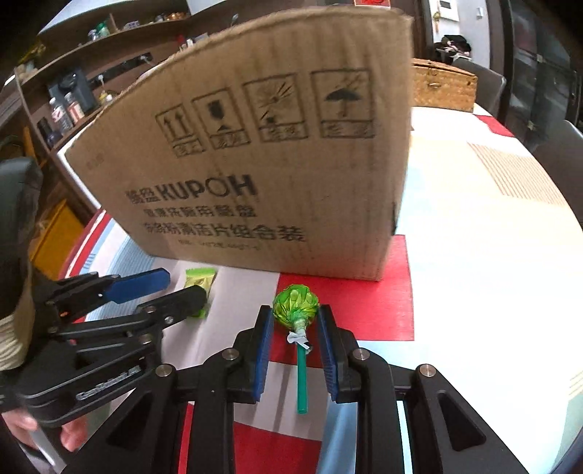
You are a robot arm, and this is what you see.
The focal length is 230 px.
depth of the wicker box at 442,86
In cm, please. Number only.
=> 27.4
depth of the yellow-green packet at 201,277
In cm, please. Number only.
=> 16.6
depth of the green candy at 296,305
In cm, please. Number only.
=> 11.2
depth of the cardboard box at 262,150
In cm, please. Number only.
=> 7.7
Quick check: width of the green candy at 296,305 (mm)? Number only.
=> 23
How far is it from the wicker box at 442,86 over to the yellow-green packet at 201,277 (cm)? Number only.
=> 50.5
